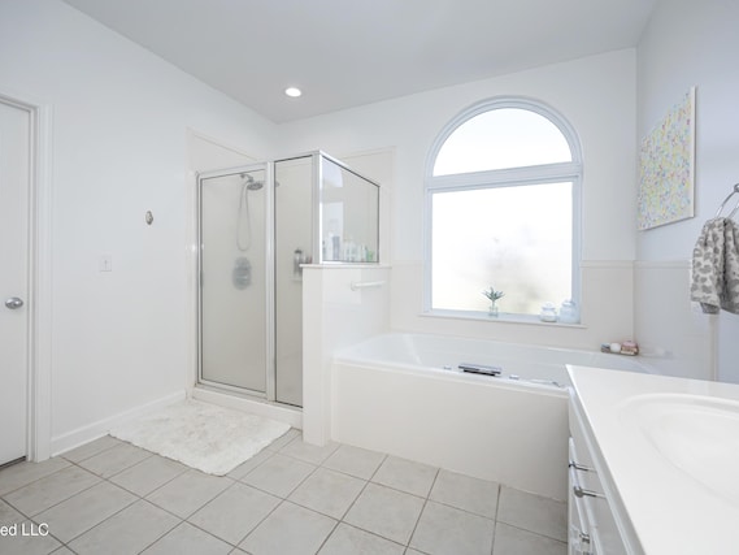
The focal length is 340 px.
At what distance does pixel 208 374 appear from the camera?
113 inches

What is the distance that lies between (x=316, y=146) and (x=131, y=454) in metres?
3.08

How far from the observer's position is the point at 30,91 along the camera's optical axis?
1.83 m

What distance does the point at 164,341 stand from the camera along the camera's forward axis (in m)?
2.62

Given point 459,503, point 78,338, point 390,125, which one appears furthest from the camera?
point 390,125

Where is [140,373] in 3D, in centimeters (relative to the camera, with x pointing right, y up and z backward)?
(-169, -71, -244)

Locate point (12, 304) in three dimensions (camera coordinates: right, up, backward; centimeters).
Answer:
(-199, -15, -181)

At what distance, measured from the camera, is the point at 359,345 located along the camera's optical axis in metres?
2.63

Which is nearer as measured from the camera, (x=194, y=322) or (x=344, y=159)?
(x=194, y=322)

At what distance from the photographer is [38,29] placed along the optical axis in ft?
6.10

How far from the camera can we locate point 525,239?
3.00m

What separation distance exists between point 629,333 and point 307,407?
2.40 m

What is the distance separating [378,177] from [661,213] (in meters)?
2.13

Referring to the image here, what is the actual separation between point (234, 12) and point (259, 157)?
1.51 m

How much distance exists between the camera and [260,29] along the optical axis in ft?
7.65

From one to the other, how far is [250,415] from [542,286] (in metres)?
2.56

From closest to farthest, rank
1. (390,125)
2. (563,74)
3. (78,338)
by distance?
1. (78,338)
2. (563,74)
3. (390,125)

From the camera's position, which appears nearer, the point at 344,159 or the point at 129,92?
the point at 129,92

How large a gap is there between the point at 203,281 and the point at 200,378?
84cm

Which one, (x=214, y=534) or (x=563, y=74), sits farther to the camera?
(x=563, y=74)

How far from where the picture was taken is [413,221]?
128 inches

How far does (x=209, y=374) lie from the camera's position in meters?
2.86

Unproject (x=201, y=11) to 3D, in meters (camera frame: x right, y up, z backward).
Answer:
(-1.07, 1.70, -2.14)
